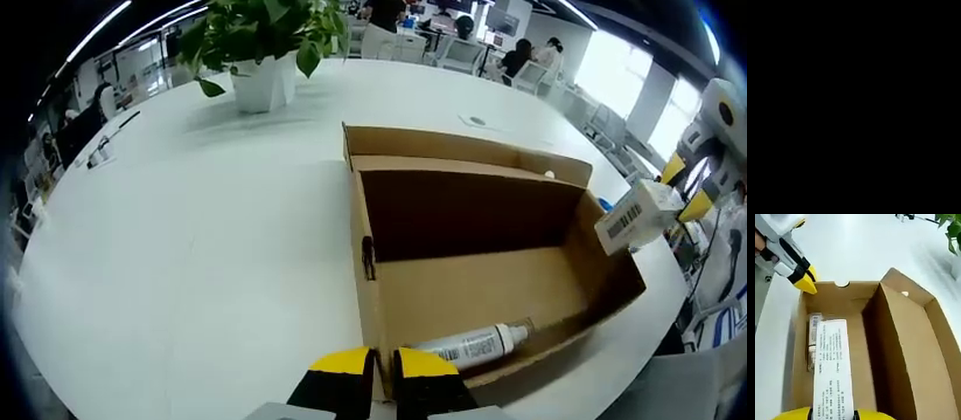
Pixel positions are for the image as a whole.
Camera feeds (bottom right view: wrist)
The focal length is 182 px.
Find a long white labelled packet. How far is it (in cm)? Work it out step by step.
Position in the image: (833, 385)
Edges: (813, 389), (851, 389)
Span in pixels = 851 - 813 = 38 px
Actual span ≈ 2.6 cm
Depth = focal length · actual span / span in pixels = 182 · 2.6 / 38 = 12.5 cm
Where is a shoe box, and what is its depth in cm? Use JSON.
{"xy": [902, 360], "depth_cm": 24.5}
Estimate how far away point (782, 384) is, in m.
0.306
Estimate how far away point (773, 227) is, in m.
0.232
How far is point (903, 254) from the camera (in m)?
0.605
